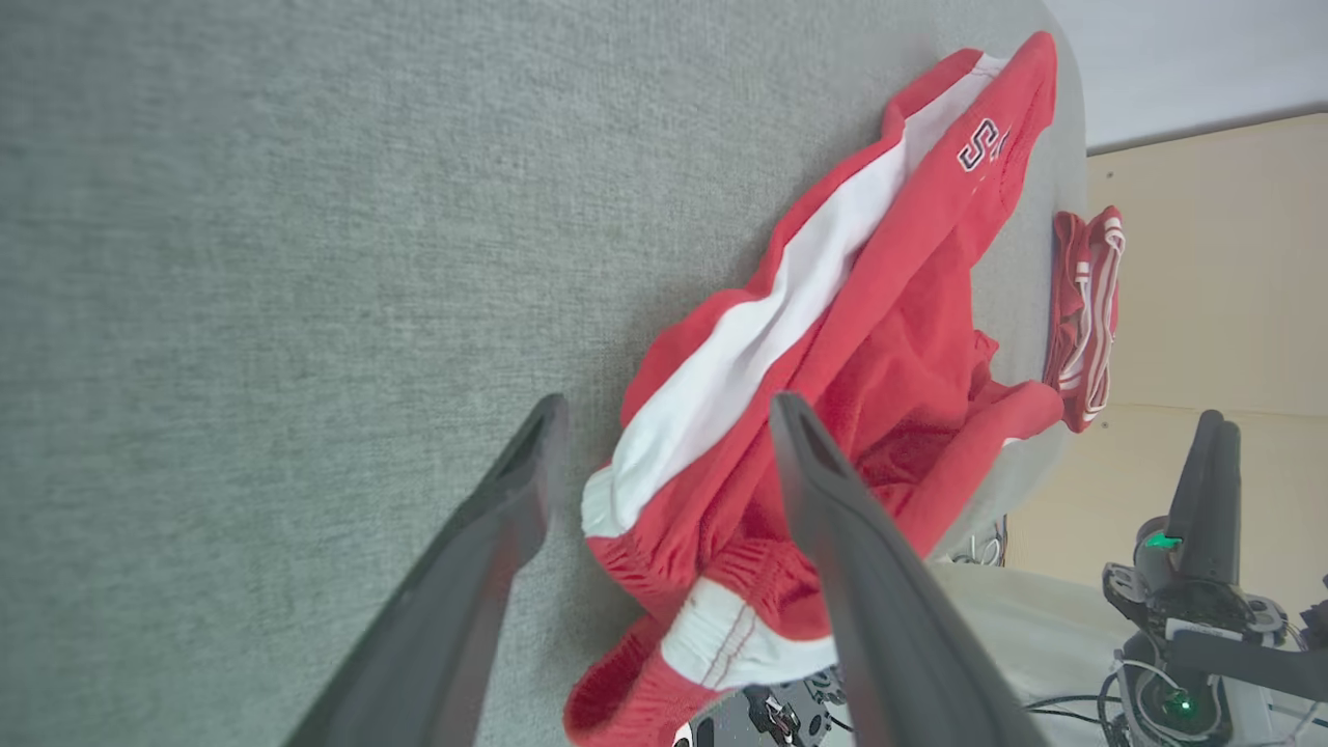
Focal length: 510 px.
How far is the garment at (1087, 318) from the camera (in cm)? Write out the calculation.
Physical size ≈ 5.4 cm
Endpoints: (1051, 316), (1116, 321)
Apparent size = √((1116 - 1051)² + (321 - 316)²) = 65 px
Depth = focal length × physical size / apparent size = 510 × 5.4 / 65 = 42.4 cm
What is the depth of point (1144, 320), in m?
0.97
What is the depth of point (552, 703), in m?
0.17
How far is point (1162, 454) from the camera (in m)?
1.04
